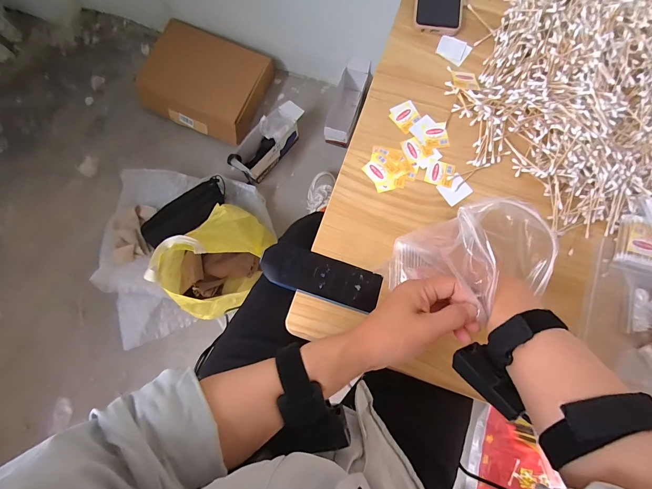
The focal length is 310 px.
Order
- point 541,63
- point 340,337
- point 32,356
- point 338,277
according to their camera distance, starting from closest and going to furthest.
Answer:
1. point 340,337
2. point 338,277
3. point 541,63
4. point 32,356

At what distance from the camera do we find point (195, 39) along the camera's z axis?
1100mm

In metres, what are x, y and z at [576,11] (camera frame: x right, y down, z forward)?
(0.410, -0.381, 0.511)

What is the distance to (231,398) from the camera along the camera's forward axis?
24.2 centimetres

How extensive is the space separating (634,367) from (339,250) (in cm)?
43.7

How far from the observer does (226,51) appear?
3.816 ft

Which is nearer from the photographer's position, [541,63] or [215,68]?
[541,63]

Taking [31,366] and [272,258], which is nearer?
[272,258]

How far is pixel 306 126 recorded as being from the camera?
1063 millimetres

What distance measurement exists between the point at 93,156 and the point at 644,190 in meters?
1.431

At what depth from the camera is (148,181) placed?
965mm

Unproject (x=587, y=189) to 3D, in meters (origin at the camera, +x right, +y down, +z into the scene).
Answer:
(0.396, -0.083, 0.472)

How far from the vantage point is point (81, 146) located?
3.449ft

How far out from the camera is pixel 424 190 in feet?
1.578

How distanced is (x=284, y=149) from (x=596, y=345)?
90.9 centimetres

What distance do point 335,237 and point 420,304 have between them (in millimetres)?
213

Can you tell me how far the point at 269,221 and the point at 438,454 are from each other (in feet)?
2.481

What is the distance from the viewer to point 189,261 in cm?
84.0

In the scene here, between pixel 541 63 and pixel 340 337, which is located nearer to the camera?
pixel 340 337

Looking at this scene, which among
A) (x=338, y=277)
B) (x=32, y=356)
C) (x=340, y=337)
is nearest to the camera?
(x=340, y=337)

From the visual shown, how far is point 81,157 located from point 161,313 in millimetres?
611

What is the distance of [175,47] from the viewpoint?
3.509ft

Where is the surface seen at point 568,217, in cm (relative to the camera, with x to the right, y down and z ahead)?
(36.8, -4.0, 47.4)
